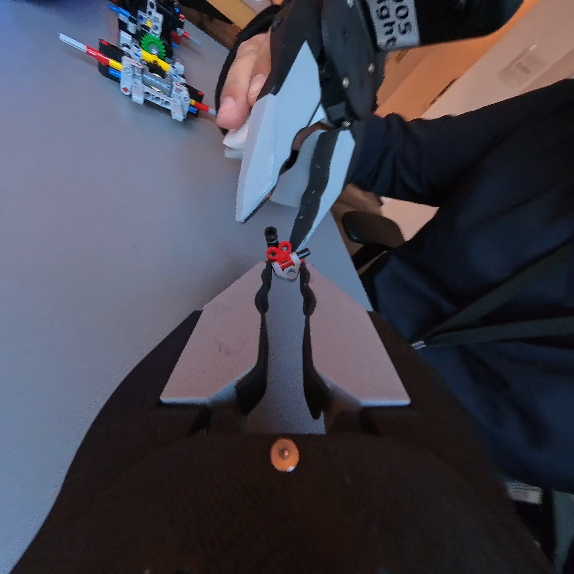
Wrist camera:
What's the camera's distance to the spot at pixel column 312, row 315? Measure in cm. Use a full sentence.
In camera coordinates, the spot at pixel column 312, row 315 has a depth of 9.5 cm.
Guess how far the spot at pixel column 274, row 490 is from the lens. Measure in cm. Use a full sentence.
From the lens, the spot at pixel column 274, row 490 is about 4.5 cm away.
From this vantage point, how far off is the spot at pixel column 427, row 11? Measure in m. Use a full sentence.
Along the camera's viewing axis, the spot at pixel column 427, row 11 is 0.135 m out.
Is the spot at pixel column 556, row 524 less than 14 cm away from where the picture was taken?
nope
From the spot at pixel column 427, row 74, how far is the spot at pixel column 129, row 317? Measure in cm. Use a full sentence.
A straight line from the spot at pixel column 427, row 74 to the spot at pixel column 129, row 317 would be 598.2 cm long.
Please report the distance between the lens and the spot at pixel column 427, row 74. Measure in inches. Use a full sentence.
Looking through the camera, the spot at pixel column 427, row 74 is about 162.9 in away.
